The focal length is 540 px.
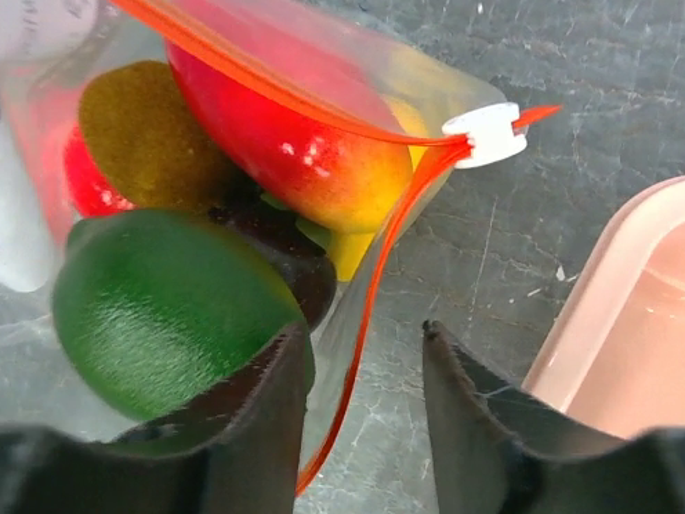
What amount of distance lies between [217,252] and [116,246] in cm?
2.9

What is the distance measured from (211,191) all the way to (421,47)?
16.4 centimetres

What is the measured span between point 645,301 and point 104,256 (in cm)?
26.0

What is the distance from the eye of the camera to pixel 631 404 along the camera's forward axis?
0.278 metres

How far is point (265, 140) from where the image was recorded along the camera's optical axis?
189 mm

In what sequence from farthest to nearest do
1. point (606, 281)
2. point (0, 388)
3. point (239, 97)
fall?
point (0, 388), point (239, 97), point (606, 281)

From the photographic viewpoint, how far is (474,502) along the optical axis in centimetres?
7.4

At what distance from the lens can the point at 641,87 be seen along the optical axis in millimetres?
286

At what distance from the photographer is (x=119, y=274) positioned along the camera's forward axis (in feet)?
0.517

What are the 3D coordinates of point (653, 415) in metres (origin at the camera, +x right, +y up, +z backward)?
(0.166, -0.084, -0.275)

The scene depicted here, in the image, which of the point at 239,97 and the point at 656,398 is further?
the point at 656,398

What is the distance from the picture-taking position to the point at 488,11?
1.003ft

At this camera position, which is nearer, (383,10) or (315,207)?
(315,207)

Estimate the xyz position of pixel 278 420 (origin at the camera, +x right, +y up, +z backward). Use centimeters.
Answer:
(-1.1, -2.9, -9.7)

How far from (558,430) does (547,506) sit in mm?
27

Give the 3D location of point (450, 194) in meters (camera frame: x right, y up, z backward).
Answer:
(0.062, 0.036, -0.304)

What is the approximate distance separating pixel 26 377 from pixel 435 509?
0.270m

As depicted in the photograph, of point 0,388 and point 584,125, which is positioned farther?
point 0,388

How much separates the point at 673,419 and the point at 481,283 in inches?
4.85

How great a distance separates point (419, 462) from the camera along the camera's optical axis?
11.80 inches

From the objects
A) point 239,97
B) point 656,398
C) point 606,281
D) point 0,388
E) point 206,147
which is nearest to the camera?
point 606,281

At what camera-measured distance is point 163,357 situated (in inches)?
5.94

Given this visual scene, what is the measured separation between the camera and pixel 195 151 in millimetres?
218
